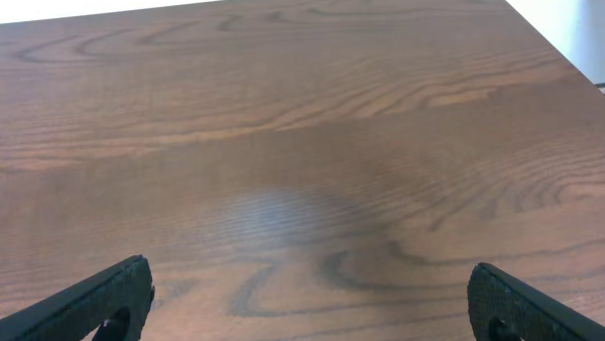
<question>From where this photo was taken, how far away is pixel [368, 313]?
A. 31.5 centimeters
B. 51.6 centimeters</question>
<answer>A</answer>
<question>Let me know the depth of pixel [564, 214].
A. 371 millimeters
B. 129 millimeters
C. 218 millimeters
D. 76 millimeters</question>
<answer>A</answer>
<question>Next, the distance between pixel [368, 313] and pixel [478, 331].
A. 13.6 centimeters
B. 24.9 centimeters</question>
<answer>B</answer>
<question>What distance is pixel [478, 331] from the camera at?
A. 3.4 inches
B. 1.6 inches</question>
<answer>A</answer>
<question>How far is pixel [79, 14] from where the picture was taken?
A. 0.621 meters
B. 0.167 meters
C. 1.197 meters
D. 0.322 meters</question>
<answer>A</answer>
